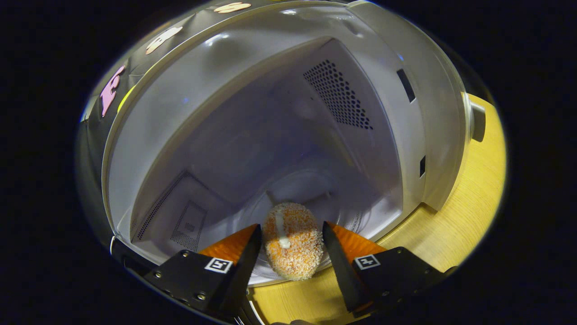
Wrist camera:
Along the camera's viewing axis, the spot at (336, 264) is 78 millimeters out.
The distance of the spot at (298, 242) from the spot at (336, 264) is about 42 millimeters.
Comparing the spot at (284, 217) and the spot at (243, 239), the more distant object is the spot at (284, 217).
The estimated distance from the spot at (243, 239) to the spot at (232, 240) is 9 millimeters.
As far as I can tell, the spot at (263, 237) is 121 millimeters from the camera.
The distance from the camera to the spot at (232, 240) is 97 millimeters.
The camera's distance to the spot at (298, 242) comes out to 110 millimeters.
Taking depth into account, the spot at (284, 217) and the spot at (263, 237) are 31 millimeters apart.
